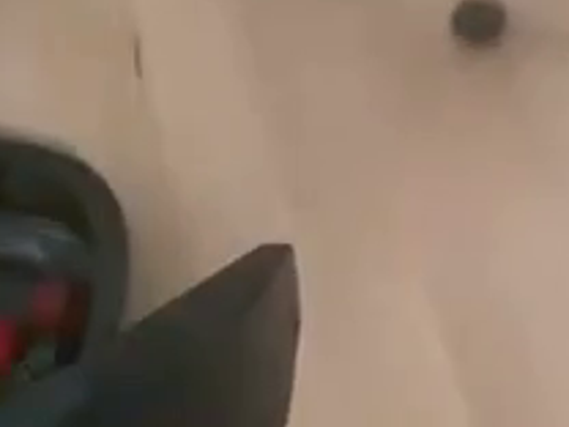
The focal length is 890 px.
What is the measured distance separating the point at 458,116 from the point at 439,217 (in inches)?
1.94

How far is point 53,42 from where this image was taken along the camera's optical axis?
1.483ft

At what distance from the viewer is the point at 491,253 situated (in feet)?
1.23

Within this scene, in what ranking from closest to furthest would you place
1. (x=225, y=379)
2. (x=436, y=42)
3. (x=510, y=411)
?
(x=225, y=379) → (x=510, y=411) → (x=436, y=42)

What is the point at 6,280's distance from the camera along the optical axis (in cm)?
40.8

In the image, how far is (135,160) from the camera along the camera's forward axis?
423 mm

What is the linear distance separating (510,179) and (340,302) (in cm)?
9.2

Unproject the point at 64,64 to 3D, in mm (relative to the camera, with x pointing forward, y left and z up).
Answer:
(447, 103, 72)

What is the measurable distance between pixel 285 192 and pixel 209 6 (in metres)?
0.11

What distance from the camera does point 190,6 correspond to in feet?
1.46

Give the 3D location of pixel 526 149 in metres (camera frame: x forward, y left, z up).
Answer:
(0.386, -0.109, 0.029)

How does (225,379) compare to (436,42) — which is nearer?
(225,379)

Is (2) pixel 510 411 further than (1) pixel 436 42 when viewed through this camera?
No

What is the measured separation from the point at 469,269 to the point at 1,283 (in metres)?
0.20

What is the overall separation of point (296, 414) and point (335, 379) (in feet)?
0.07

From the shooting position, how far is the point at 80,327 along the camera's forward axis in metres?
0.38

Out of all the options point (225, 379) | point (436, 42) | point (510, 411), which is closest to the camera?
point (225, 379)

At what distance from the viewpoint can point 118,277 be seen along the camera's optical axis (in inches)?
13.98

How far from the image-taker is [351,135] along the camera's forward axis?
1.331 ft

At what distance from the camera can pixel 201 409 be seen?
78 millimetres

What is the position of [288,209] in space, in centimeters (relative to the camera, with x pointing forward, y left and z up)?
(40.0, -0.3, 0.2)

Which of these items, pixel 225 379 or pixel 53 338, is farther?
pixel 53 338

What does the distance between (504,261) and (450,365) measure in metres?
0.05
